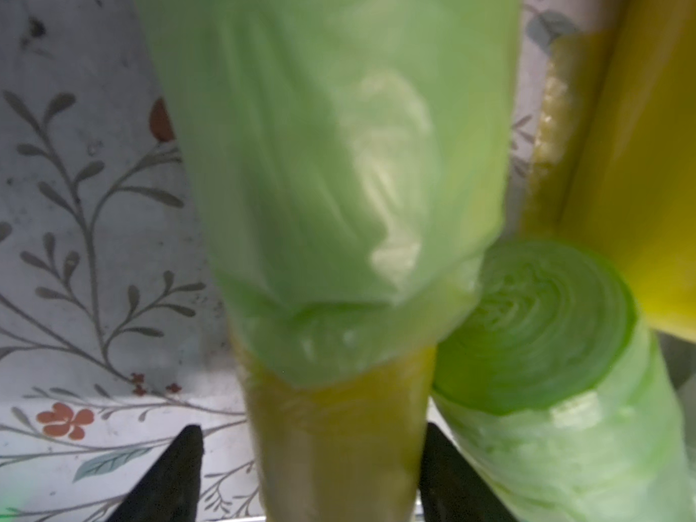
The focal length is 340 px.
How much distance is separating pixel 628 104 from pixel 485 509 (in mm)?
82

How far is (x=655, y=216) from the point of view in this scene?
76mm

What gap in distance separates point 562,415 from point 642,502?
40 mm

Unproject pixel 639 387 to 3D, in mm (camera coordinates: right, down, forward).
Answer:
(55, 22, 73)

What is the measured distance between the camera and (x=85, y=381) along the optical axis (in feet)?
0.30

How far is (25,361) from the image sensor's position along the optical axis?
8.5 cm

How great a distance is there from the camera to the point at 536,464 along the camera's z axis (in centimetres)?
7.3

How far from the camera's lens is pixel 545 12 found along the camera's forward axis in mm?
79

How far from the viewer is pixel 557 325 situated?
75mm

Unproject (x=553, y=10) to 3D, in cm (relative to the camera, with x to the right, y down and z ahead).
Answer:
(4.5, -5.2, 7.9)

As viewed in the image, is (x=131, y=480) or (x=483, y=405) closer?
(x=483, y=405)

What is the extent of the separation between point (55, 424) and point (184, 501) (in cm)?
5.5

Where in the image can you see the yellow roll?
(337, 461)

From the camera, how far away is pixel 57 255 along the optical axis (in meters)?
0.07

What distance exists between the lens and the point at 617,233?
3.29 inches

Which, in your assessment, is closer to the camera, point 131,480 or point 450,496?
point 450,496

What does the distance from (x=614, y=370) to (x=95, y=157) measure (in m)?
0.11
